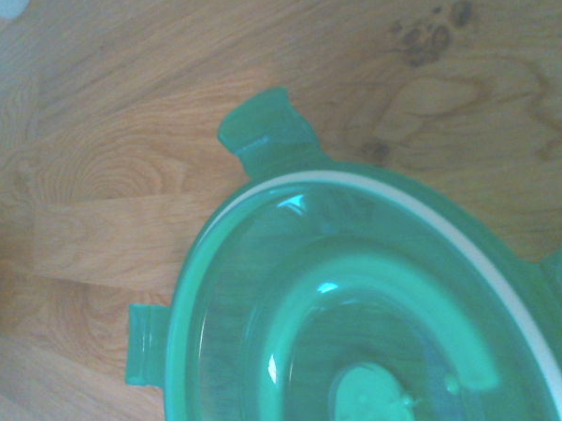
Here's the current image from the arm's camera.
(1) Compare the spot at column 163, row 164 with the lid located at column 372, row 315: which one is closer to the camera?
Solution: The lid located at column 372, row 315
